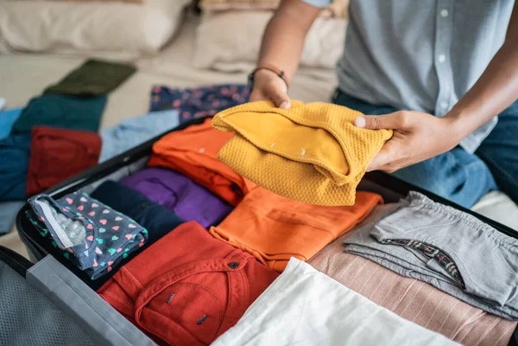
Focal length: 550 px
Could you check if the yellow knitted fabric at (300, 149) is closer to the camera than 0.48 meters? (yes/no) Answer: no
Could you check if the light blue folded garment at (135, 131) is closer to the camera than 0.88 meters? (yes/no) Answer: no
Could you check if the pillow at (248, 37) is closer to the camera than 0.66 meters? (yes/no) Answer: no
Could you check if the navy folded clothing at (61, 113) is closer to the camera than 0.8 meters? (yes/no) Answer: no
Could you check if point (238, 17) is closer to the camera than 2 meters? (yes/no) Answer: yes
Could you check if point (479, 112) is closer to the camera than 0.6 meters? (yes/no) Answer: no
